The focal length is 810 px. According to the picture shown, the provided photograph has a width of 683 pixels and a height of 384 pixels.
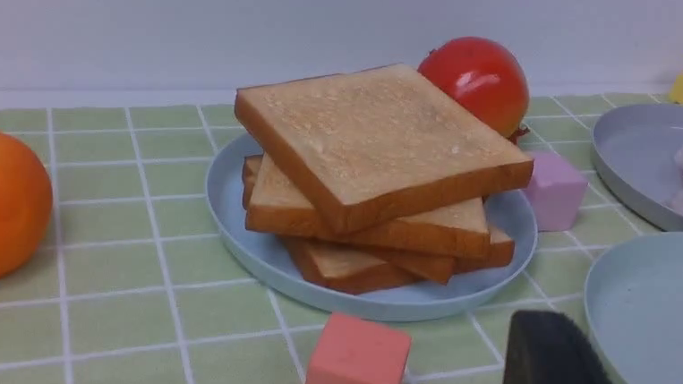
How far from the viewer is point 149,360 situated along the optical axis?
343mm

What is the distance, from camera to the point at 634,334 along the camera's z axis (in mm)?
407

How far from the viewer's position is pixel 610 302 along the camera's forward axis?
423 millimetres

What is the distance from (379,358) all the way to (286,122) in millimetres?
142

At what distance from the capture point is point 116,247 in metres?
0.403

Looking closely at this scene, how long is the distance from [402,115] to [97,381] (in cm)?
20.6

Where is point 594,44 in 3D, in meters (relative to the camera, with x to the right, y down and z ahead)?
(0.209, -0.122, 0.671)

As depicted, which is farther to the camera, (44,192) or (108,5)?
(108,5)

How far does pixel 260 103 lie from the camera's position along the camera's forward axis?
1.352 ft

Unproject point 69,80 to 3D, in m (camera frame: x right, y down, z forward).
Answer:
(-0.184, -0.076, 0.542)

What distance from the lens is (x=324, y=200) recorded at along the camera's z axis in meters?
0.366

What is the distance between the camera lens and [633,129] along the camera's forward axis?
612mm

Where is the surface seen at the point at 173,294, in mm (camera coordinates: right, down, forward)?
(-79, 48, 380)

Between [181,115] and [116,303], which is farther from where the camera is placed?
[181,115]

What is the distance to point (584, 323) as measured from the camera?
16.24 inches

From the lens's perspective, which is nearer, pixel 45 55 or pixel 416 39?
pixel 45 55

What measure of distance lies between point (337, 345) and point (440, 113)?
16.8 cm

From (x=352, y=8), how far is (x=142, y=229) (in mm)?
249

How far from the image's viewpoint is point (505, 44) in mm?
641

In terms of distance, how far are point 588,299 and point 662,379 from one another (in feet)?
0.158

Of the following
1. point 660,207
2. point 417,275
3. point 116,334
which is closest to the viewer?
point 116,334

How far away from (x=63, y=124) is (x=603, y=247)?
333mm

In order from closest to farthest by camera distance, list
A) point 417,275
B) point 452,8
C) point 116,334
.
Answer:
point 116,334
point 417,275
point 452,8
